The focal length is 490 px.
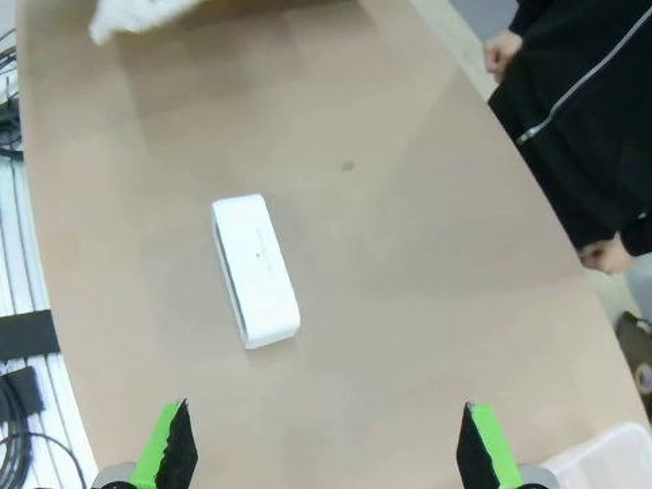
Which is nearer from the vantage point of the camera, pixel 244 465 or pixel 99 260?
pixel 244 465

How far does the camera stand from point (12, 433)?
0.49 metres

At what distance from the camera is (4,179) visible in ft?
2.08

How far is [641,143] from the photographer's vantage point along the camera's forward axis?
0.53 m

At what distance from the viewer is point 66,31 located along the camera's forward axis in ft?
1.92

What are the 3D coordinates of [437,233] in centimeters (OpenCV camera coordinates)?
(12.6, -1.3, 54.7)

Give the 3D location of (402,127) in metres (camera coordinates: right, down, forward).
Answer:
(0.096, -0.148, 0.601)

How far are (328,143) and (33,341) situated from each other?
0.45 m

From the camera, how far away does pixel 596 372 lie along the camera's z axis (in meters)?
0.51

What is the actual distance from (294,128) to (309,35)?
171mm

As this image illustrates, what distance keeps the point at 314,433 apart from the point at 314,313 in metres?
0.12

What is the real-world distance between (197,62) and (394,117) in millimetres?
263

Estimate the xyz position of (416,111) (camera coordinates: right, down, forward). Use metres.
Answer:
(0.119, -0.174, 0.617)

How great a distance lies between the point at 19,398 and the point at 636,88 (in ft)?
2.83

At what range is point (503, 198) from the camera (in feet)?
1.92

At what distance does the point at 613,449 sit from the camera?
41.2cm

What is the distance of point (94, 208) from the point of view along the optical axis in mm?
488

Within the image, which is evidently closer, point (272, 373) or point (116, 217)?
point (272, 373)

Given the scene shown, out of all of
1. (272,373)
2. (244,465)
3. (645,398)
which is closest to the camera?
(244,465)

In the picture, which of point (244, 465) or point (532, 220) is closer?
point (244, 465)

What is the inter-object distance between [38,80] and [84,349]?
1.219ft

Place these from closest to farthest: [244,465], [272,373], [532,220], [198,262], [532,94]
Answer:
[244,465] → [272,373] → [198,262] → [532,220] → [532,94]

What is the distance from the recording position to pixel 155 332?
448 mm
